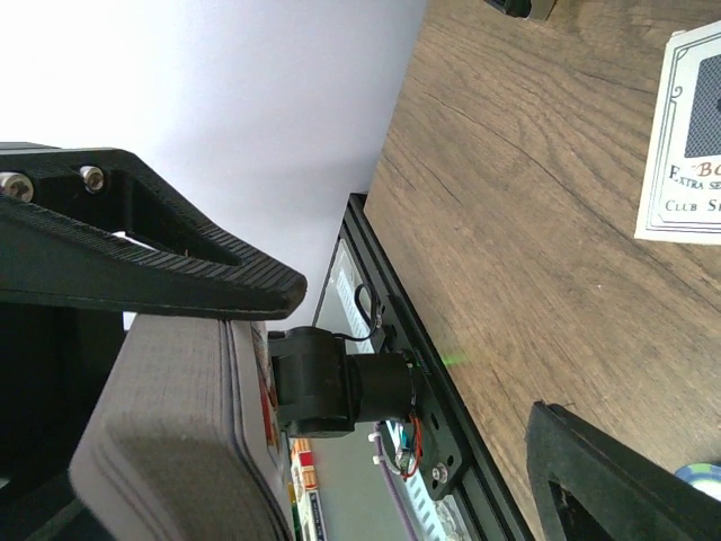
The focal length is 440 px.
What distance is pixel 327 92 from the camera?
0.533 metres

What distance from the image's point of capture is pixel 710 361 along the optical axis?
189 mm

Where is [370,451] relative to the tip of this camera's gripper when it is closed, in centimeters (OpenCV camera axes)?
(1.2, 17.8, 42.1)

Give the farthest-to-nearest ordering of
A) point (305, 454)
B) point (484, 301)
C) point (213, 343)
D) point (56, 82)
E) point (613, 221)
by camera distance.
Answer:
point (305, 454) > point (56, 82) > point (484, 301) > point (613, 221) > point (213, 343)

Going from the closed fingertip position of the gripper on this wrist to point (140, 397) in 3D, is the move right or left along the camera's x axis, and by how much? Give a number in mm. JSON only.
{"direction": "left", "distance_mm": 32}

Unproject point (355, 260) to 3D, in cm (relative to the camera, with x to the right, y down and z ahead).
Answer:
(-0.4, -1.3, 59.6)

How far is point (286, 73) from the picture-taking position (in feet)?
1.663

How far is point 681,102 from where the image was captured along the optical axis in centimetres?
18.7

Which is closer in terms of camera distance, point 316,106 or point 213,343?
point 213,343

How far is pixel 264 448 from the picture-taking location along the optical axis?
65 mm

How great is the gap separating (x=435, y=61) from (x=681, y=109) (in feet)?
0.917

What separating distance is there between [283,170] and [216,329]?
52.2cm

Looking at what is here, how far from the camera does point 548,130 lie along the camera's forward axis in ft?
0.931

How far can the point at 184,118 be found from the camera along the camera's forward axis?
1.662 feet

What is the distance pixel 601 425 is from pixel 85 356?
246 mm

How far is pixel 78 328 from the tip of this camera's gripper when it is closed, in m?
0.096

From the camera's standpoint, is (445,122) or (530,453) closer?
(530,453)

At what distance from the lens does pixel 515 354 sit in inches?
11.90

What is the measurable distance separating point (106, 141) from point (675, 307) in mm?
550

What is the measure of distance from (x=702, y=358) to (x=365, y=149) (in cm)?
47.2

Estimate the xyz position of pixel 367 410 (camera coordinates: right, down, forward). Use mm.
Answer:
(8, 122, 382)

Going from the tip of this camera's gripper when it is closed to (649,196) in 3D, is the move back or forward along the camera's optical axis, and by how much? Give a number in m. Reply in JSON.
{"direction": "forward", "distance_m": 0.103}

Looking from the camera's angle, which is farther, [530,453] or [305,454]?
[305,454]

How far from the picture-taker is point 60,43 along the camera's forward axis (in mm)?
430

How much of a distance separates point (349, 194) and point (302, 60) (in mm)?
193

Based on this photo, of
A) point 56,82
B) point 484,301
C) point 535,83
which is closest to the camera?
point 535,83

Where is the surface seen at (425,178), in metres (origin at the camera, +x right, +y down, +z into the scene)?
(0.066, -0.090, 0.432)
